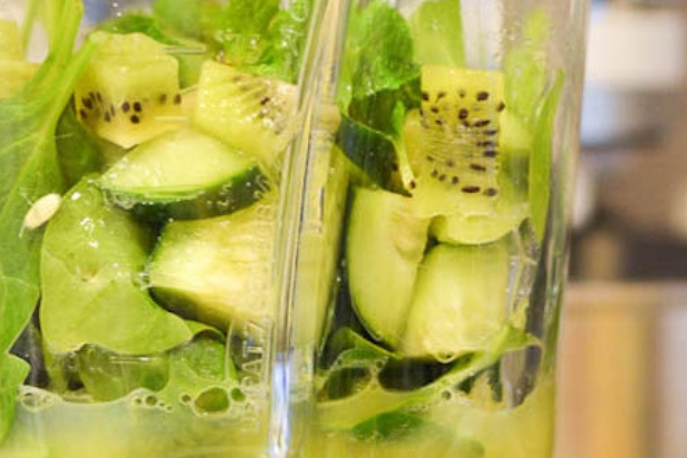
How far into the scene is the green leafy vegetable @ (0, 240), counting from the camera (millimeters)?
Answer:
559 millimeters.
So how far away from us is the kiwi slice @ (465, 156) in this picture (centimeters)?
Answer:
55.3 centimeters.
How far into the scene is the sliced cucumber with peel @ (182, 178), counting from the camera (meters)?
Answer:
0.541 meters.
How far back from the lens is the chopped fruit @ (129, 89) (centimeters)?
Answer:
55.0 centimeters.
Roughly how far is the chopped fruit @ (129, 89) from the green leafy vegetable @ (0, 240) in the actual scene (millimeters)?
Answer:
41 millimeters.
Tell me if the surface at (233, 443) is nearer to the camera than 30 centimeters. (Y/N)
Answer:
N.
